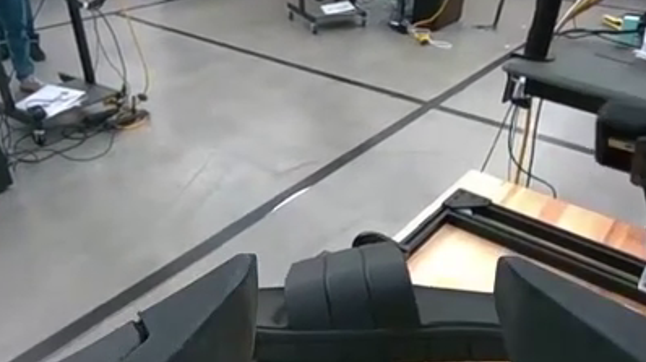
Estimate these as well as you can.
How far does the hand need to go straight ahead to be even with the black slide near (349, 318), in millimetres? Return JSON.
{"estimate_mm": 206}
